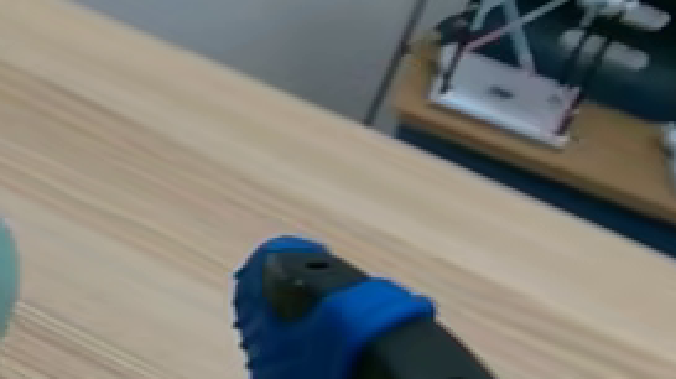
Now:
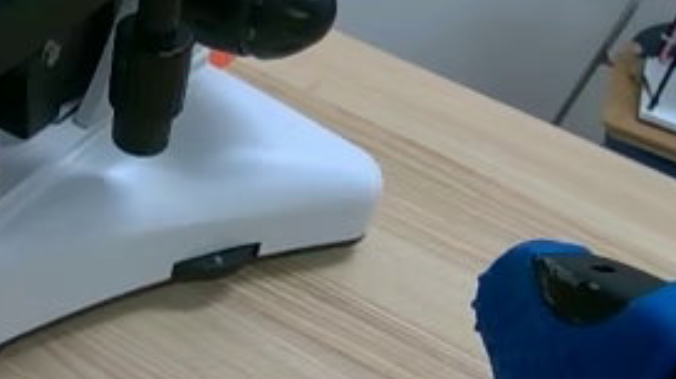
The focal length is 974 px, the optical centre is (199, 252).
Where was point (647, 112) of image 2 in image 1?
[438, 97]
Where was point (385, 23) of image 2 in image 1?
[192, 17]
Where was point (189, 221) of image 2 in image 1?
out of view
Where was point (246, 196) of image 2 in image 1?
out of view
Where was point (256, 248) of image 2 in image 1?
out of view
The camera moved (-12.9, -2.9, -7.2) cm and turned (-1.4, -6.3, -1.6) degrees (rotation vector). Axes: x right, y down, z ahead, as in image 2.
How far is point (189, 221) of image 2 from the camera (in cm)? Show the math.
Same point in image 1: out of view, so can't triangulate
Depth by eye ~ 39.5 cm
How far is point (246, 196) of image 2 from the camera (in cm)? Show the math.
Same point in image 1: out of view, so can't triangulate
Depth by eye ~ 40.9 cm
